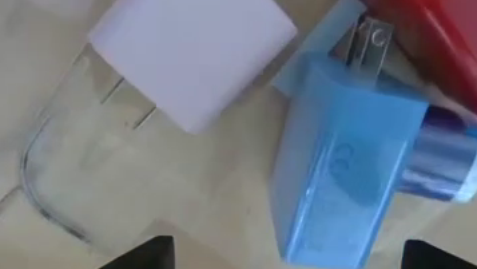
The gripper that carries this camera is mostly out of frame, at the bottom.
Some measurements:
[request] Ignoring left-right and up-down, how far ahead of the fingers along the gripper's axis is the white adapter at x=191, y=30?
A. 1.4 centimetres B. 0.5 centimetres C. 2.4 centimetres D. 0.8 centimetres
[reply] C.
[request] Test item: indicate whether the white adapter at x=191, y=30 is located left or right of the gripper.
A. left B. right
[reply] A.
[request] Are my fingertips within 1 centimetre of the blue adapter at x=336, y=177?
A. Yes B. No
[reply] B.
